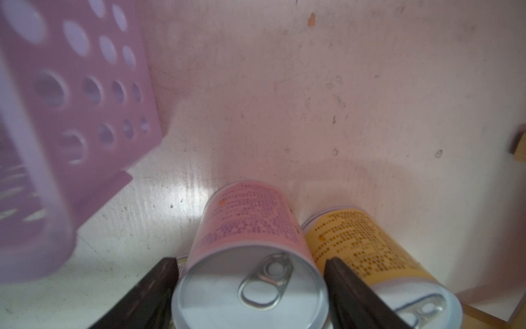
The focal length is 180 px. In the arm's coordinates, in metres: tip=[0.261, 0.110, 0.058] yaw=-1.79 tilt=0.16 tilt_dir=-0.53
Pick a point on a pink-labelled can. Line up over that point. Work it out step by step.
Pink-labelled can: pixel (251, 282)
Spot straight below the gripper: (256, 269)
Error right in the image ≈ -0.003 m
Error up in the image ≈ 0.003 m
Image right, in the arm's axes = (cos(yaw), sin(yaw)) = (cos(-1.79), sin(-1.79)) = (-0.217, -0.976)
Image up, in the arm's axes = (-sin(yaw), cos(yaw)) = (0.976, -0.217)
Move = error right * image right + error up * image up = -0.003 * (-0.217, -0.976) + 0.003 * (0.976, -0.217) = (0.004, 0.002) m
Target = tip + move = (0.261, 0.110) + (0.004, 0.002) = (0.265, 0.112) m
Distance to move = sqrt(0.004^2 + 0.002^2) = 0.004 m
Lined up to begin with (within 0.02 m)? 0.004 < 0.02, so yes
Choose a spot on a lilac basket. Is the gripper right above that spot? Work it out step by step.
Lilac basket: pixel (90, 46)
Spot straight below the gripper: (256, 269)
Error right in the image ≈ -0.059 m
Error up in the image ≈ 0.094 m
Image right, in the arm's axes = (cos(yaw), sin(yaw)) = (cos(-1.79), sin(-1.79)) = (-0.217, -0.976)
Image up, in the arm's axes = (-sin(yaw), cos(yaw)) = (0.976, -0.217)
Move = error right * image right + error up * image up = -0.059 * (-0.217, -0.976) + 0.094 * (0.976, -0.217) = (0.105, 0.037) m
Target = tip + move = (0.261, 0.110) + (0.105, 0.037) = (0.366, 0.147) m
Distance to move = sqrt(0.105^2 + 0.037^2) = 0.111 m
Lined up (within 0.02 m)? 0.111 >= 0.02, so no
